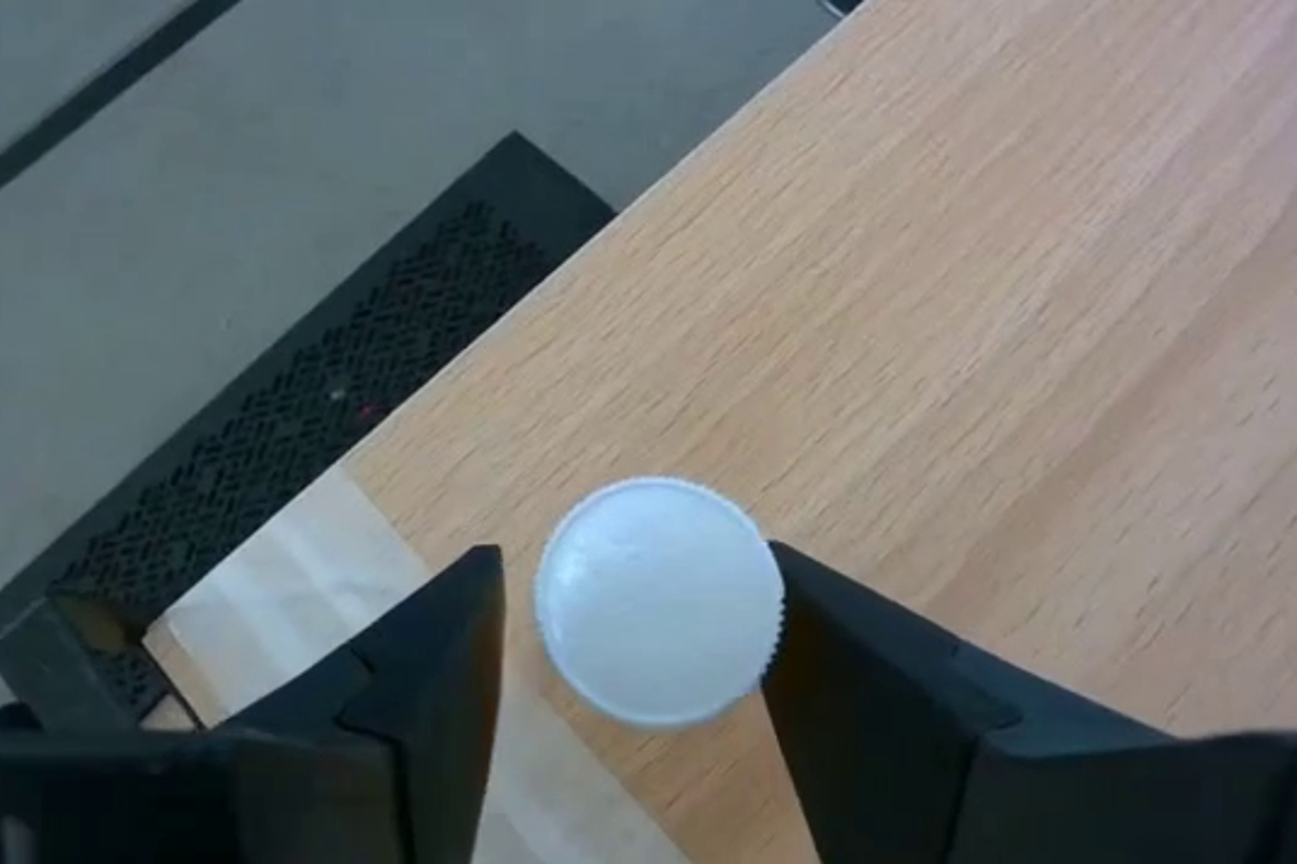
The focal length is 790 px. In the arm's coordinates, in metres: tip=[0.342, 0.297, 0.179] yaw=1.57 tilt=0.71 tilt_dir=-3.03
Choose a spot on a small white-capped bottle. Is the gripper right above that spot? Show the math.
Small white-capped bottle: pixel (659, 601)
Where the gripper would land: (624, 579)
Gap right in the image ~ 0.003 m
Gap up in the image ~ -0.007 m
Image right, in the arm's axes = (cos(yaw), sin(yaw)) = (cos(1.57), sin(1.57)) = (0.001, 1.000)
Image up, in the arm's axes = (-sin(yaw), cos(yaw)) = (-1.000, 0.001)
Move = gap right * image right + gap up * image up = 0.003 * (0.001, 1.000) + (-0.007) * (-1.000, 0.001) = (0.007, 0.003) m
New position = tip + move = (0.342, 0.297) + (0.007, 0.003) = (0.349, 0.300) m
Length of the move = sqrt(0.007**2 + 0.003**2) = 0.008 m
Lined up (within 0.02 m)? 0.008 < 0.02, so yes
